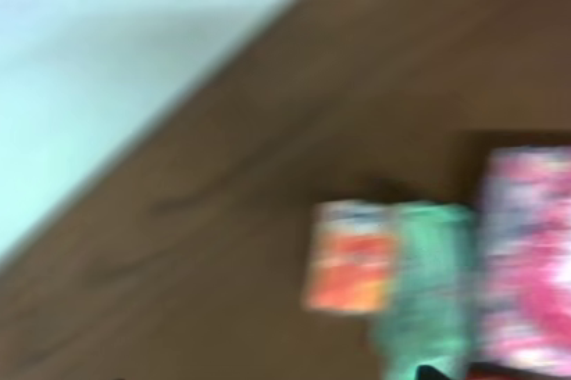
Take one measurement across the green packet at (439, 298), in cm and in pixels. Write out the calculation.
Actual span ≈ 4.6 cm
Opposite edges: (389, 298), (470, 298)
Span in the image = 470 − 389 = 81 px
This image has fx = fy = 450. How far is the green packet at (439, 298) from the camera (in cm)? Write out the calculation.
Depth = focal length × actual span / span in the image = 450 × 4.6 / 81 = 25.6 cm
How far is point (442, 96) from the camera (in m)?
0.343
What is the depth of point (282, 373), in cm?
31.8
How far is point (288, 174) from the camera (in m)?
0.359
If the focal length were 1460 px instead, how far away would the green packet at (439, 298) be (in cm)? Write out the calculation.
Depth = focal length × actual span / span in the image = 1460 × 4.6 / 81 = 82.9 cm
